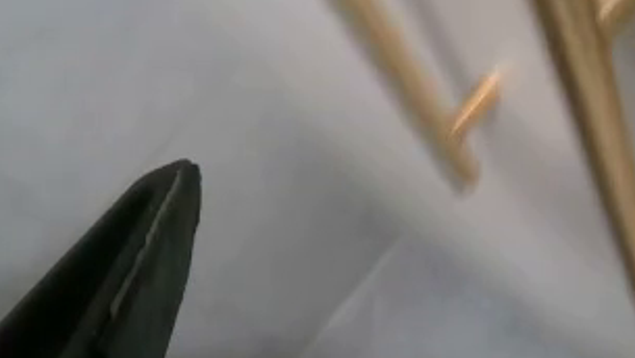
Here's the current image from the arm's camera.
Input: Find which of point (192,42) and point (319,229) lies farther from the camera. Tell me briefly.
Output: Looks like point (319,229).
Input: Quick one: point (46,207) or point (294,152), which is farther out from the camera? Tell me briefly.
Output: Probably point (294,152).
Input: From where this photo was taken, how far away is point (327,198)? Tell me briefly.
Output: 85.6 centimetres from the camera.
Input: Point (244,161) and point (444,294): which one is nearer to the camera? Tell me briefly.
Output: Closer: point (244,161)
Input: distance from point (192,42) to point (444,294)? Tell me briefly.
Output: Roughly 46.7 centimetres.
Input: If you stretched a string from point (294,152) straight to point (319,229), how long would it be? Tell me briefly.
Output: Close to 12.7 centimetres.
